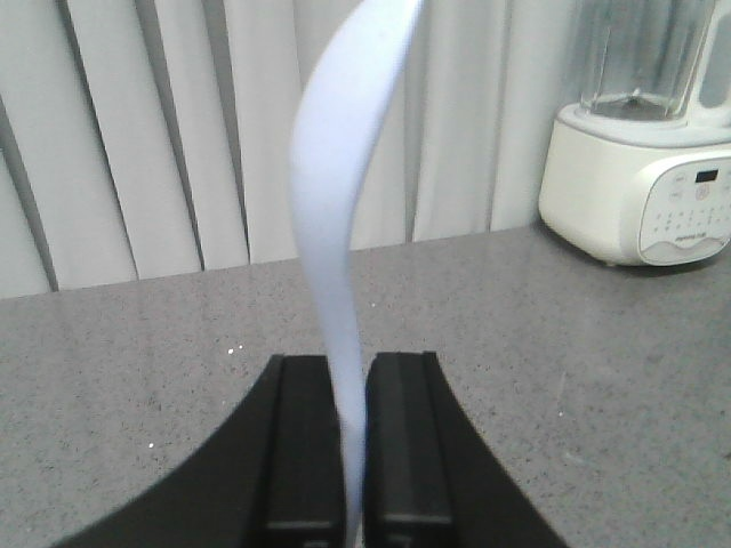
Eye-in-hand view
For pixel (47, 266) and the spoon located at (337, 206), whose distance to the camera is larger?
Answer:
Pixel (47, 266).
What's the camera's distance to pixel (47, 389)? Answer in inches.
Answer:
21.9 inches.
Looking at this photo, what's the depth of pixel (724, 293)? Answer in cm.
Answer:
68.0 centimetres.
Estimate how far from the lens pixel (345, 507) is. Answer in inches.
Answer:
3.0 inches.
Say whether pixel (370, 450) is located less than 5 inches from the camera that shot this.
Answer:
Yes.
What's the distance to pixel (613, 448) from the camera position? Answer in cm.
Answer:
47.9 centimetres.
